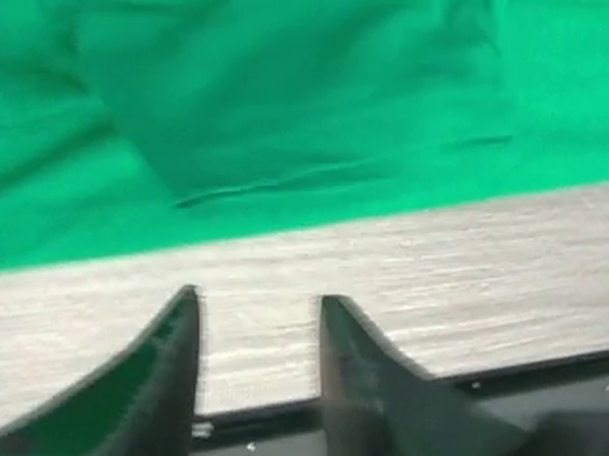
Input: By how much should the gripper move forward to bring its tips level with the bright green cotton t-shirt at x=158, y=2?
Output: 5.8 inches
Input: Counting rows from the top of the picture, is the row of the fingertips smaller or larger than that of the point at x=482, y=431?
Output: Smaller
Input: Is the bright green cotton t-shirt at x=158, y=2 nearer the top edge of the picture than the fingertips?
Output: Yes
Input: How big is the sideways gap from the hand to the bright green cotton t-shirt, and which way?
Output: Left: 1.5 inches
